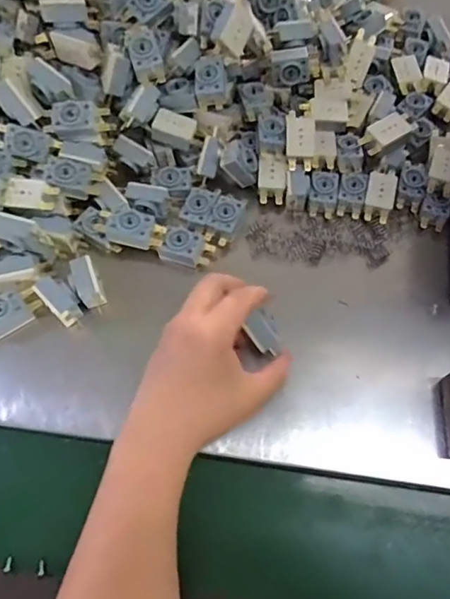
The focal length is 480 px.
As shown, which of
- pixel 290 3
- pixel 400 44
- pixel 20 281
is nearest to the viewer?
pixel 20 281

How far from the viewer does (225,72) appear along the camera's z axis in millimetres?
466

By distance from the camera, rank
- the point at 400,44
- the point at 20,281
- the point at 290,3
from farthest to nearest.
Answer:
the point at 400,44 → the point at 290,3 → the point at 20,281

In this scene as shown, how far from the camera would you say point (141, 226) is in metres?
0.43

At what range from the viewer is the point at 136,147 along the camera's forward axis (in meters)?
0.47

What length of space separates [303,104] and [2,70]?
0.931 feet

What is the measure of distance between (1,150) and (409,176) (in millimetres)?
381

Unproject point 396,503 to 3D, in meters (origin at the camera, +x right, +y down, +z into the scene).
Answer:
(0.138, 0.164, 0.370)

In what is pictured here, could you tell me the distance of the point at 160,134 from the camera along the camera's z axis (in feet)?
1.55

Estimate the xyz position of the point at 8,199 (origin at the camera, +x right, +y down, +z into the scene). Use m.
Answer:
(-0.187, -0.088, 0.448)

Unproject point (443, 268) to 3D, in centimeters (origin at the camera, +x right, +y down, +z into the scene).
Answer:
(21.1, -3.0, 44.1)

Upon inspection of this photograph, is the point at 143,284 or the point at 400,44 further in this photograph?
the point at 400,44

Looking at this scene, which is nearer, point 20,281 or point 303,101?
point 20,281

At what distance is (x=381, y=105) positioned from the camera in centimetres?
48.6

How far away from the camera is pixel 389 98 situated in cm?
49.0

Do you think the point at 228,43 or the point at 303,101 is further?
the point at 303,101

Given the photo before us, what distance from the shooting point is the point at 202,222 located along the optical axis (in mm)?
452

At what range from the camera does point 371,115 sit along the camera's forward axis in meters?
0.48

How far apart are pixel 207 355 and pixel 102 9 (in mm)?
353

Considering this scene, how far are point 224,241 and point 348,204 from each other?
0.12 metres

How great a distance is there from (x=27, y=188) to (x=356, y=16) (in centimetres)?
39.7

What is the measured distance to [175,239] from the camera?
0.44m

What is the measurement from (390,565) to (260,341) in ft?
0.66
